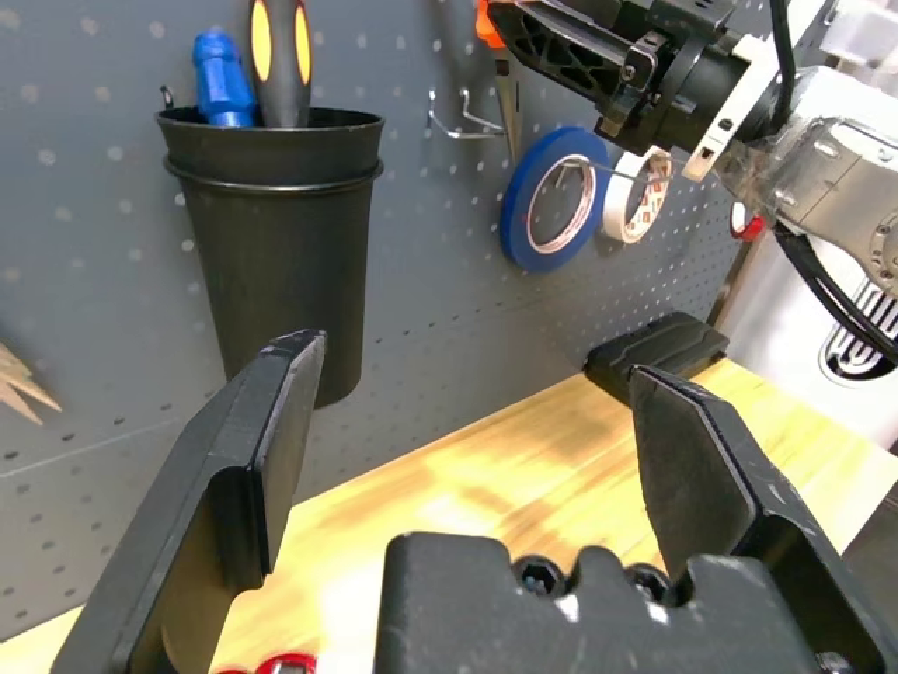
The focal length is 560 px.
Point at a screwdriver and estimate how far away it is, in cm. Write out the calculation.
Pixel: (278, 24)
Edges: (253, 63), (312, 63)
Apparent span = 312 − 253 = 59 px
Real span ≈ 2.3 cm
Depth = focal length × real span / apparent span = 560 × 2.3 / 59 = 21.8 cm
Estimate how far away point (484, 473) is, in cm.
51.5
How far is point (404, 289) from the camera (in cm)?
38.6
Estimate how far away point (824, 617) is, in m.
0.071
